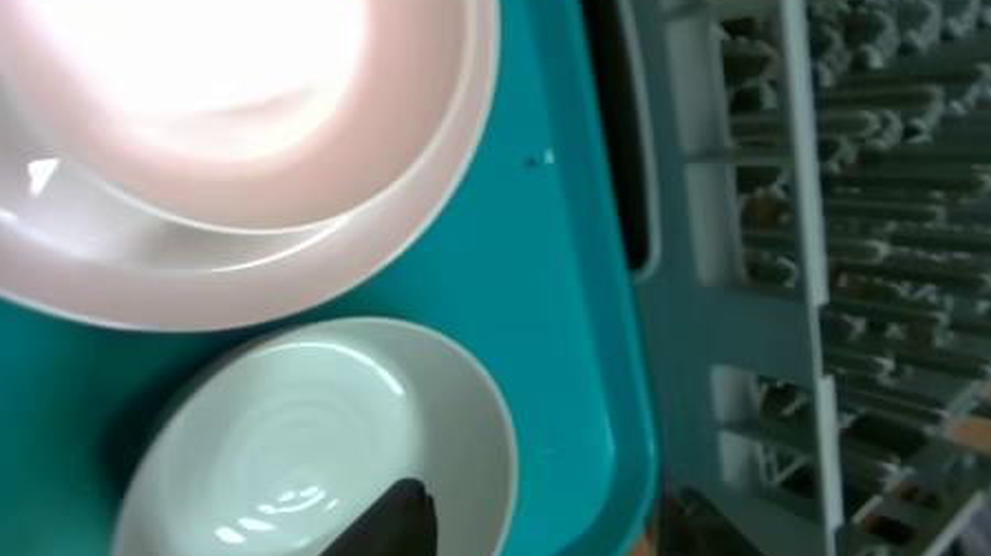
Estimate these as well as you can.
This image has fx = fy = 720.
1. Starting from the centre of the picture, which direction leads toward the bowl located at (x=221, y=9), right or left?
left
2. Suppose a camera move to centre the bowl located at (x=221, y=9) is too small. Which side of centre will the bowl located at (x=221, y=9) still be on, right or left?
left
